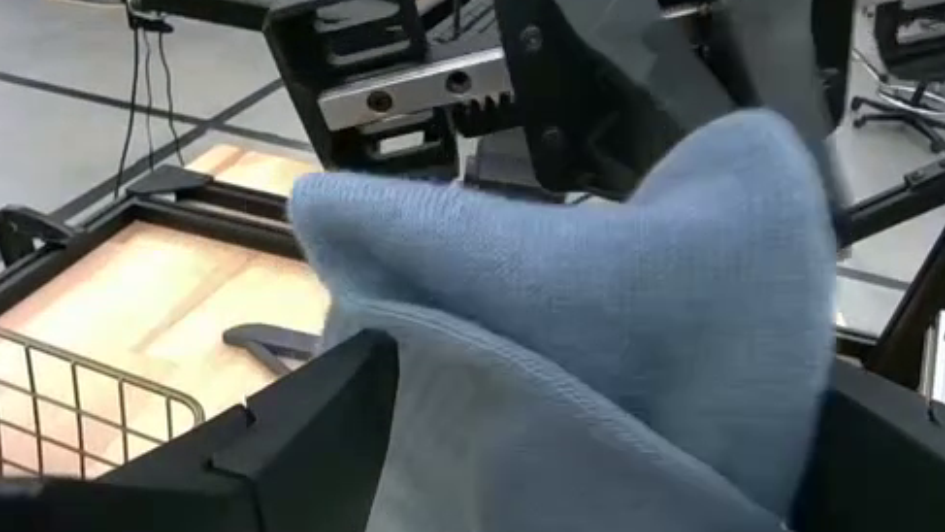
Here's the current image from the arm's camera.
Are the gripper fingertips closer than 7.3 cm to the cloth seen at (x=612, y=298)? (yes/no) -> yes
